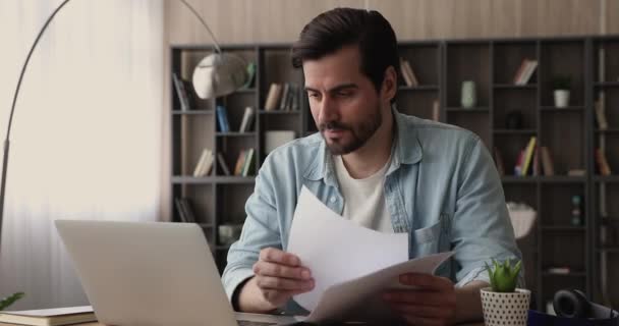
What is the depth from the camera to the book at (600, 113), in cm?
609.0
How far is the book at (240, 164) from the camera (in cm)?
648.0
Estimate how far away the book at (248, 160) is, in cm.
643.8
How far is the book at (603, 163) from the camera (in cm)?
608.2
